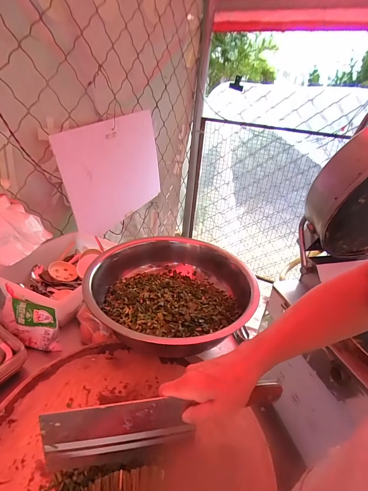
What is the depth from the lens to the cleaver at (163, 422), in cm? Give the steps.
Edge pixels: (39, 429), (281, 393)
Actual span across the view ≈ 32.5 cm
Span in pixels = √((281 − 39)² + (429 − 393)²) = 245 px
Focal length ≈ 270 px
Distance from the camera = focal length × actual span / span in pixels = 270 × 32.5 / 245 = 35.8 cm
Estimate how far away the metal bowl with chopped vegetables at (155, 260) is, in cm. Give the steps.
Edge pixels: (82, 296), (259, 296)
Actual span across the view ≈ 43.9 cm
Span in pixels = 259 − 82 = 177 px
Distance from the camera = focal length × actual span / span in pixels = 270 × 43.9 / 177 = 67.0 cm
